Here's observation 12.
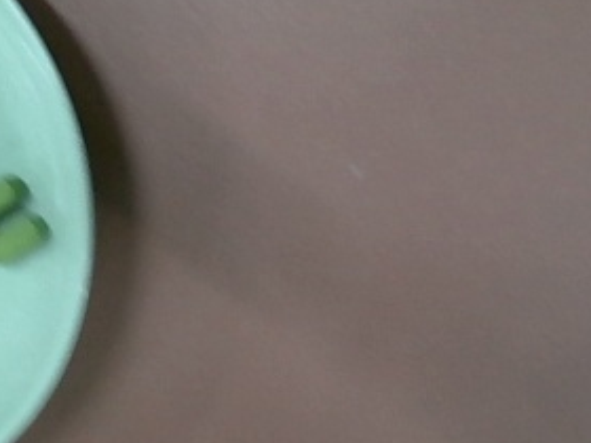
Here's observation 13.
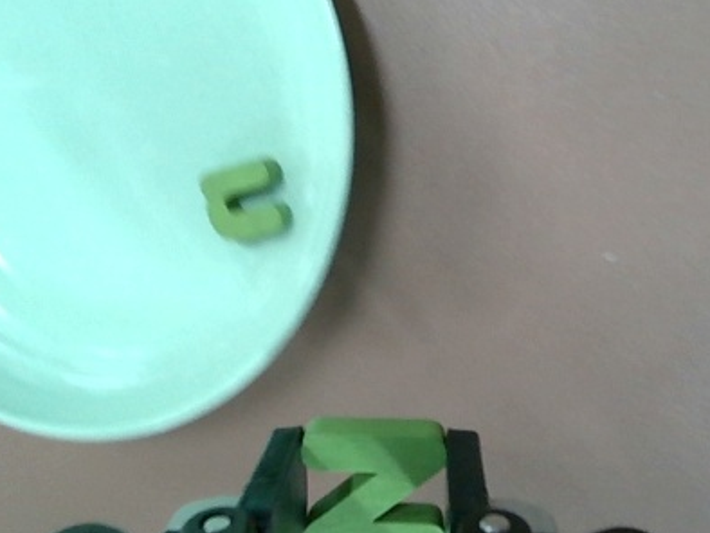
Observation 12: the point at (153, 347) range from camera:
26.0 cm
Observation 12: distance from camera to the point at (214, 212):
25.1 cm
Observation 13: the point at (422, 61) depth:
20.2 cm
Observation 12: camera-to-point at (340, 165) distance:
24.5 cm
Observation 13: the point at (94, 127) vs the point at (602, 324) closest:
the point at (602, 324)
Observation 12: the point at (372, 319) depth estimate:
25.1 cm
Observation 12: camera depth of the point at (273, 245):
25.1 cm
